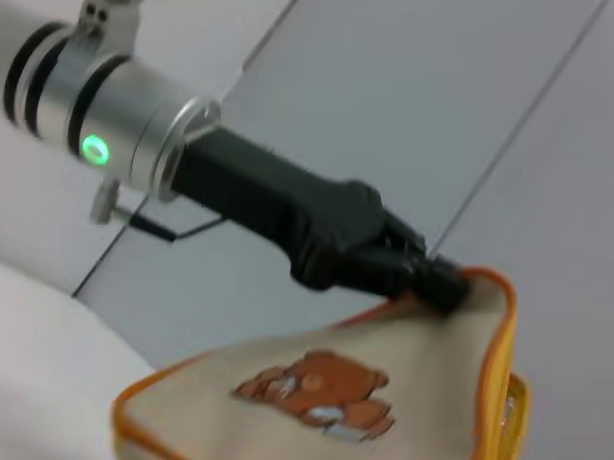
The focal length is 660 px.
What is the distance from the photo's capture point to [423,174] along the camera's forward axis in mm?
765

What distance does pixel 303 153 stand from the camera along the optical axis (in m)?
0.840

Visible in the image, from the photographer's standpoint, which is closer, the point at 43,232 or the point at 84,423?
the point at 84,423

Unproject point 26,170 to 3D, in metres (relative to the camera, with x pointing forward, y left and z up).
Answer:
(0.773, 0.320, 0.068)

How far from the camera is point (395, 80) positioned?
837 mm

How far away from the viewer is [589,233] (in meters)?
0.671

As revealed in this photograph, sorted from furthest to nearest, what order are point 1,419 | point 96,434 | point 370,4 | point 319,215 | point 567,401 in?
point 370,4 → point 567,401 → point 96,434 → point 1,419 → point 319,215

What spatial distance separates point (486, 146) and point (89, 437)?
51.4cm

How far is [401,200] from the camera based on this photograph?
0.760 meters

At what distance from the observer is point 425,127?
2.590ft

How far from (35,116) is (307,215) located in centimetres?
12.2

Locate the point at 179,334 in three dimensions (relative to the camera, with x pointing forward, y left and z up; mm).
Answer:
(786, 151, -124)

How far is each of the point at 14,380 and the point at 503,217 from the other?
1.618 ft

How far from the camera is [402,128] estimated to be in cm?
80.1

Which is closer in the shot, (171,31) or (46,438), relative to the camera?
(46,438)

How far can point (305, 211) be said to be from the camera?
0.855ft

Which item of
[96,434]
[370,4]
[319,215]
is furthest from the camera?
[370,4]

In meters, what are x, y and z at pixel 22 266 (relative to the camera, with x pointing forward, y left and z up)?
(0.814, 0.344, -0.044)

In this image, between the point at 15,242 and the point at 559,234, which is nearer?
the point at 559,234

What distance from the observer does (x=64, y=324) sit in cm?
72.2

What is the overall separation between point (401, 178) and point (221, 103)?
308mm

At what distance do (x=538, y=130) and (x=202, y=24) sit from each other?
437 mm

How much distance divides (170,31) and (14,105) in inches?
23.15
